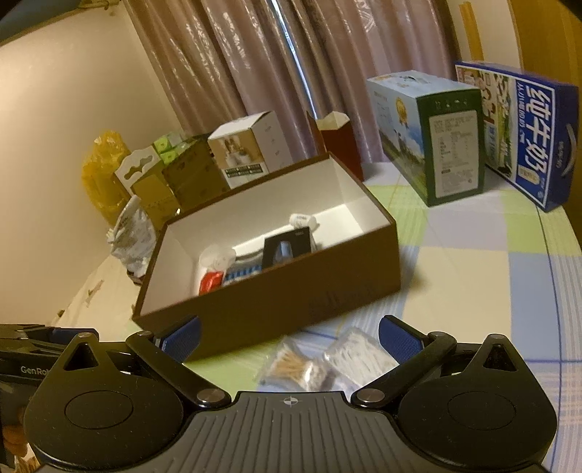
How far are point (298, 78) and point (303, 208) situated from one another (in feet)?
3.614

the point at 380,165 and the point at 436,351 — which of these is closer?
the point at 436,351

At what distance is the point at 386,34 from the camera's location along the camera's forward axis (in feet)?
2.973

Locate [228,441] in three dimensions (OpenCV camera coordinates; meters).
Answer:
(-0.012, 0.037, 0.042)

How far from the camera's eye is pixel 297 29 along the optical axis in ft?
3.376

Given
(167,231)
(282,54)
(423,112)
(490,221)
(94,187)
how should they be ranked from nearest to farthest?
(423,112)
(490,221)
(167,231)
(282,54)
(94,187)

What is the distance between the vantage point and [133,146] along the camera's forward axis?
1554 millimetres

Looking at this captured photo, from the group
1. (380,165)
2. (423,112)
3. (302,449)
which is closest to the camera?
(302,449)

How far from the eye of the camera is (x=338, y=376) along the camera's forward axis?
0.931ft

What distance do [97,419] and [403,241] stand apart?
437 mm

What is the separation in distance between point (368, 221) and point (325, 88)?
117.8 centimetres

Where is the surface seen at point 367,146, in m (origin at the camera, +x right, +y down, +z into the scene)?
(0.424, -0.587, 1.390)

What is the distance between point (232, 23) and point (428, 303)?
5.332 feet

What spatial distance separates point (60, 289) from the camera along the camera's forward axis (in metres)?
1.236

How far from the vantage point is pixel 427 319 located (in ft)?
0.989

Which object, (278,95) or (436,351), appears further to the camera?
(278,95)

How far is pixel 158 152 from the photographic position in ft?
4.552

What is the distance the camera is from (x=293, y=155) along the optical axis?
1.619 m

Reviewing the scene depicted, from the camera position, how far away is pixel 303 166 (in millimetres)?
476

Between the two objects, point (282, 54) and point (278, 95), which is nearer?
point (282, 54)

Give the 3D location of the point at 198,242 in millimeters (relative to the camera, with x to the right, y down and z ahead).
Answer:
(-187, -19, 534)

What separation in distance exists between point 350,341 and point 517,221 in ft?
1.156

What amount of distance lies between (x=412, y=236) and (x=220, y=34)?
61.53 inches
